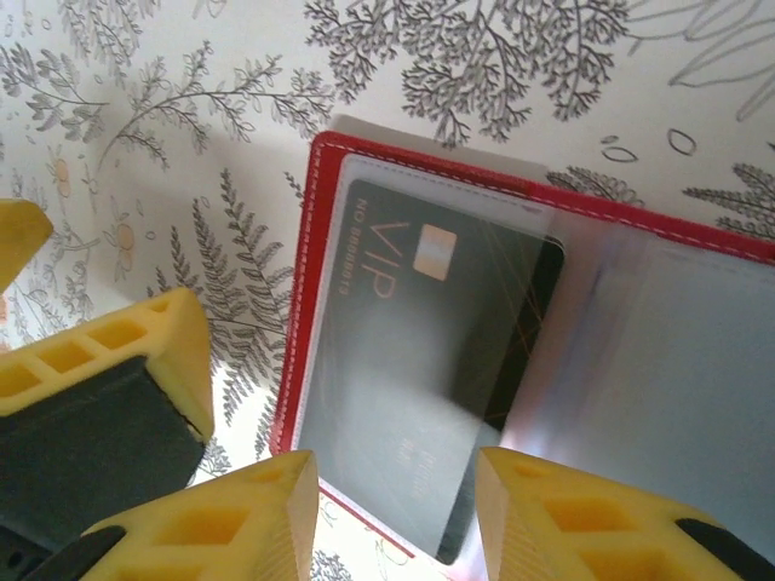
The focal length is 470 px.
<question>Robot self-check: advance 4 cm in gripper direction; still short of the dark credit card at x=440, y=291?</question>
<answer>no</answer>
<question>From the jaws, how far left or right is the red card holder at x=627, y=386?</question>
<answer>right: 4.6 cm</answer>
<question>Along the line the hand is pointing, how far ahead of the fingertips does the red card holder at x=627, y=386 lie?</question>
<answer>about 0.6 cm</answer>
